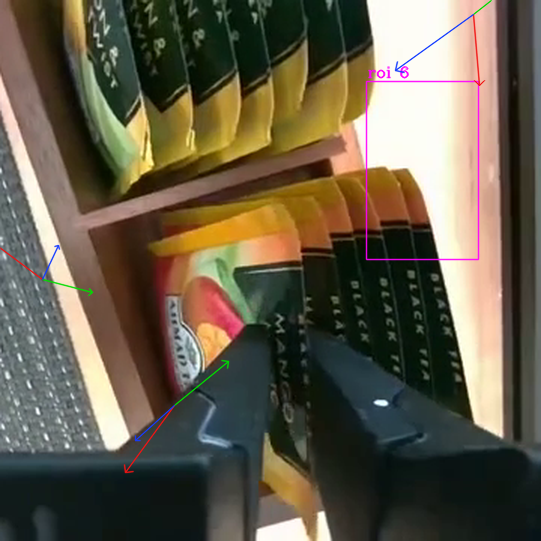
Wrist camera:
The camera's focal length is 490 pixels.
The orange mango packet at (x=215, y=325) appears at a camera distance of 11.3 centimeters.
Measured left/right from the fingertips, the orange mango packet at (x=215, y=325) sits 1.7 centimeters left.
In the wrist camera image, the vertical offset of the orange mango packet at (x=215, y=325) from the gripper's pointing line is 0.4 centimeters up.
